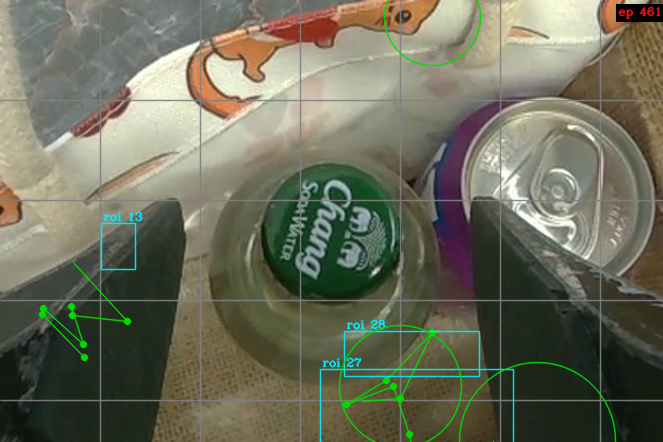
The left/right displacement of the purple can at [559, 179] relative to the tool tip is 6 cm right.
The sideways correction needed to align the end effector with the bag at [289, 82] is 1 cm left.
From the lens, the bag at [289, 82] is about 19 cm away.
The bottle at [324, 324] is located 3 cm from the end effector's fingertips.
